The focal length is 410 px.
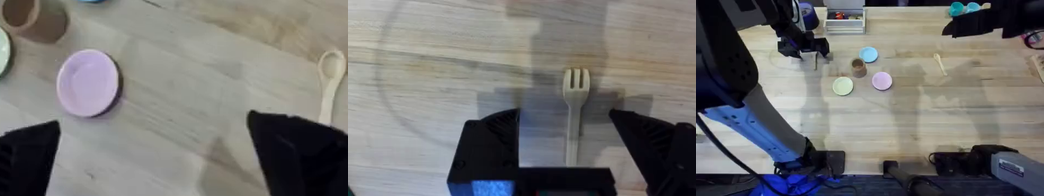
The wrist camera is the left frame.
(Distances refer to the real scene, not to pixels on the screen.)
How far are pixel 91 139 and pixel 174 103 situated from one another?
10.6cm

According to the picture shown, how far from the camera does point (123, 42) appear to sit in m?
0.478

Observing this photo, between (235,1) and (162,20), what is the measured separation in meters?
0.084

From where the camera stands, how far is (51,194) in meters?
0.478

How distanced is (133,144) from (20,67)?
0.181 m

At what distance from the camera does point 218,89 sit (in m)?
0.443

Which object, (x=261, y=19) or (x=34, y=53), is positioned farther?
(x=34, y=53)

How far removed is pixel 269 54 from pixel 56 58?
252mm

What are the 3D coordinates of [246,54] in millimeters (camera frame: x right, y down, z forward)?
(76, -46, 439)

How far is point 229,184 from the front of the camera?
0.429 meters

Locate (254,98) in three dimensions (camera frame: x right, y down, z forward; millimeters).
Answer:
(82, 0, 432)

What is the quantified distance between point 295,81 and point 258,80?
36 millimetres

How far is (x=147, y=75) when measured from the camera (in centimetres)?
46.6

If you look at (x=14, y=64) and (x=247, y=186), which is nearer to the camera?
(x=247, y=186)

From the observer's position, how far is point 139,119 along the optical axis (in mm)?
462

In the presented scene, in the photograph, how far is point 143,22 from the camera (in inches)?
18.63

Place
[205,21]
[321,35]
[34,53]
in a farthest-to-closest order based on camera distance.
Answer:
1. [34,53]
2. [205,21]
3. [321,35]

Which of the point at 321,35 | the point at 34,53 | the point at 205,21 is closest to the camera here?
the point at 321,35

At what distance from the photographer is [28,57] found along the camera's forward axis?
509mm

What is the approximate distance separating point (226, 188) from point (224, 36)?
0.526 feet

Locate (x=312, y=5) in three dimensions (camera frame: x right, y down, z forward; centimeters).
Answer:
(14.1, -9.5, 42.7)

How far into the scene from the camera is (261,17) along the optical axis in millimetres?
440

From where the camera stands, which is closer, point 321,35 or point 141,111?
point 321,35
